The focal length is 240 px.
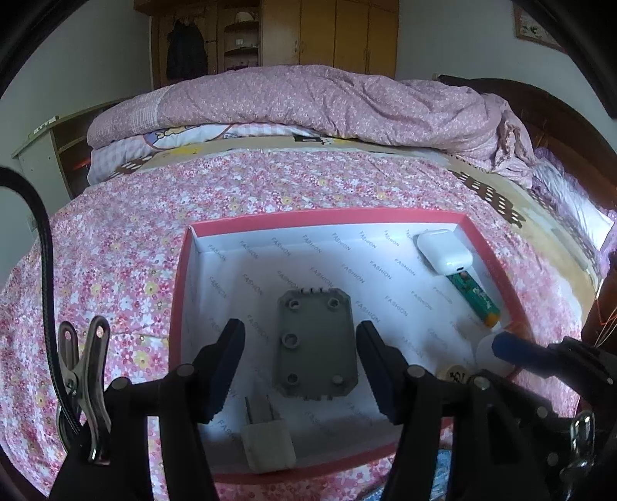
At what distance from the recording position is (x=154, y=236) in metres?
0.221

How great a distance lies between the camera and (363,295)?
17.9cm

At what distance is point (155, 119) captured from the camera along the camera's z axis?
0.472m

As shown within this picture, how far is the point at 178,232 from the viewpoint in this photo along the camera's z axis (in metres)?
0.224

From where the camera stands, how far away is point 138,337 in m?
0.140

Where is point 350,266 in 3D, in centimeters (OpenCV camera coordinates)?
(4.3, 0.3, 19.4)

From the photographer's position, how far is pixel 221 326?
6.04 inches

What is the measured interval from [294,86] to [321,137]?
0.579ft

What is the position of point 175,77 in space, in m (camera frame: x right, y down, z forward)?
(-1.589, -2.410, 2.028)

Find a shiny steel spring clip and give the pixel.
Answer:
(87, 382)

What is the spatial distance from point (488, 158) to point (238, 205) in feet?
2.965

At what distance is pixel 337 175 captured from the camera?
0.349 meters

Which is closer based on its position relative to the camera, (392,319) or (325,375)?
(325,375)

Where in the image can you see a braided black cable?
(42, 247)

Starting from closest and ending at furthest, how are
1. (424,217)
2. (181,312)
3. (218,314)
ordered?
(181,312) < (218,314) < (424,217)

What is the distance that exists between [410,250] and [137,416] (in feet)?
0.783

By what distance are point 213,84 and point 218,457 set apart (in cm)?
78.5

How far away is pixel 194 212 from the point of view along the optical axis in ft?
0.839

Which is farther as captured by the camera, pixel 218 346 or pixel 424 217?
pixel 424 217
